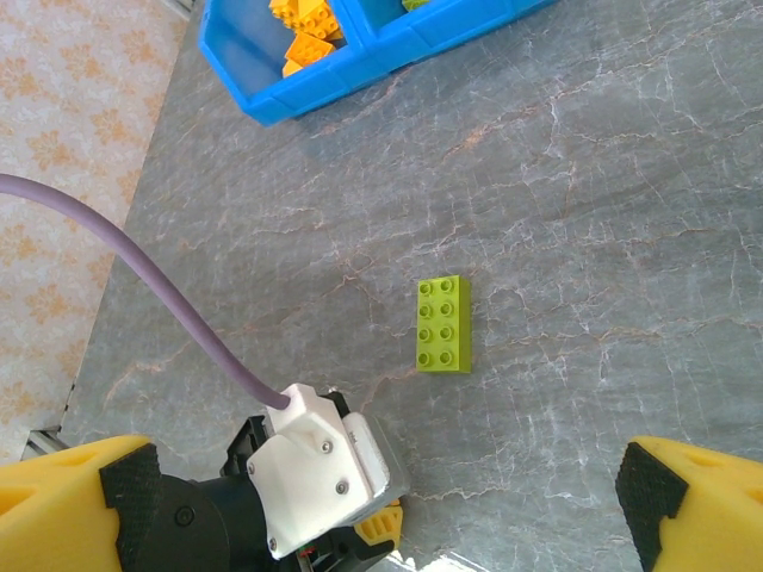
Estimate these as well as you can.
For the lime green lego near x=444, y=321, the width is 0.035 metres.
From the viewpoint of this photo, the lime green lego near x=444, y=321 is 0.310 metres away.
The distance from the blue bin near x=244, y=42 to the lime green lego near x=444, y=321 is 0.355 metres.
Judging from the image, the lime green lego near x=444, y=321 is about 0.062 metres long.
